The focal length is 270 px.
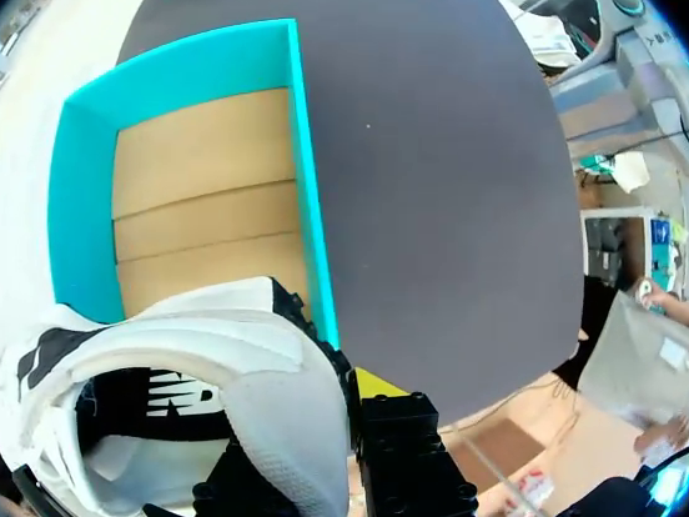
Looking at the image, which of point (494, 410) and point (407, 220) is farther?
point (494, 410)

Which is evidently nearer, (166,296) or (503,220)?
(166,296)

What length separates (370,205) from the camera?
0.347m

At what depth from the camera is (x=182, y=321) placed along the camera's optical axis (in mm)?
78

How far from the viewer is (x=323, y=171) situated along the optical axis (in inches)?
13.13

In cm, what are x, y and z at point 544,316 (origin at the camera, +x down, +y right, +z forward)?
(11.7, 42.6, 43.2)

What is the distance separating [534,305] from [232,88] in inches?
25.04

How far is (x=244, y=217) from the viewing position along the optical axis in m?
0.314

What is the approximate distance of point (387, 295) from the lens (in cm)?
35.9

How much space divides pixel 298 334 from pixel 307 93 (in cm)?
35.2

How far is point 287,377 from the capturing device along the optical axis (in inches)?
2.86

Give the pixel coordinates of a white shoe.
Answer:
[190,401]

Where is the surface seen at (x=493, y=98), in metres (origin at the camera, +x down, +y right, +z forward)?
(-0.315, 0.292, 0.385)

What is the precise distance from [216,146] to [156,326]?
30.5 cm

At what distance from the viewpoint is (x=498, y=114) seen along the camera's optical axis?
1.272ft

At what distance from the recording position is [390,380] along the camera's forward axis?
36.7 centimetres

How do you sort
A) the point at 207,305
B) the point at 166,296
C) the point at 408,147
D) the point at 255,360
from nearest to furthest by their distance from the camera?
the point at 255,360, the point at 207,305, the point at 166,296, the point at 408,147

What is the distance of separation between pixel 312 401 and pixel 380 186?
1.036ft
